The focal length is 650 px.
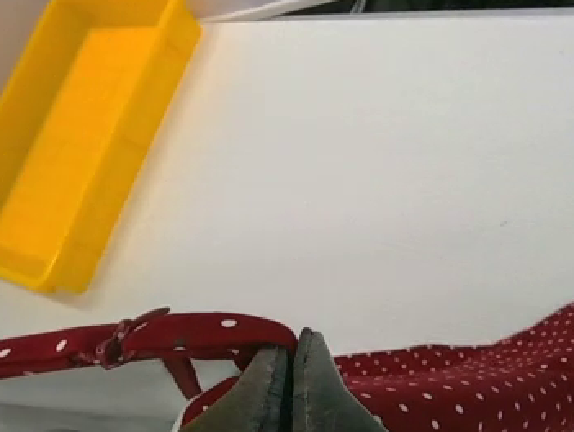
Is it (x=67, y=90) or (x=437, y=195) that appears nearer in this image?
(x=437, y=195)

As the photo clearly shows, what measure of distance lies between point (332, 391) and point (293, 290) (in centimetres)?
46.4

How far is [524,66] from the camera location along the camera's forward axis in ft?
1.78

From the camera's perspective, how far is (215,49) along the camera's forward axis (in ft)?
2.51

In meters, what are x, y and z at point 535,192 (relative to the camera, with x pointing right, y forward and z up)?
(0.191, 0.490, 0.018)

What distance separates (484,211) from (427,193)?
0.05 metres

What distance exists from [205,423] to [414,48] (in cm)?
57.1

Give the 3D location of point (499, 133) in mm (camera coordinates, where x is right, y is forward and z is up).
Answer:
(175, 528, 68)

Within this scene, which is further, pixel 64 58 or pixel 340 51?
pixel 64 58

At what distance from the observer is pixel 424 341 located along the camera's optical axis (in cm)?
48.3

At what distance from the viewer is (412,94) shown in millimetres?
591

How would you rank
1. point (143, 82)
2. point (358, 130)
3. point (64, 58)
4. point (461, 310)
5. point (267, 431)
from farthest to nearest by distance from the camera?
point (64, 58)
point (143, 82)
point (358, 130)
point (461, 310)
point (267, 431)

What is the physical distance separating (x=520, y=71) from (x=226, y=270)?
0.32 meters

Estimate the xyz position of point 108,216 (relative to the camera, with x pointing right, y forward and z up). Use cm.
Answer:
(-19.5, 72.1, -0.2)

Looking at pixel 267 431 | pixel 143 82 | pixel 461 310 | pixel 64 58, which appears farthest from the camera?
pixel 64 58

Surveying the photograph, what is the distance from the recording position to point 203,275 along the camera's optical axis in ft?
2.05

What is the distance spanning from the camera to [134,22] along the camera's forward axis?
0.85 m

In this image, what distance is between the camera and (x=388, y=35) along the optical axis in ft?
2.09

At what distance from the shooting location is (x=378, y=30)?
0.65 metres

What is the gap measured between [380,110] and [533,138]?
0.486ft

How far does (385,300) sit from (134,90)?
38.6 centimetres

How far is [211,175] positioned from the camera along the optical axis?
0.68 m

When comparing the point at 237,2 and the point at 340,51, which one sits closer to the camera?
the point at 340,51
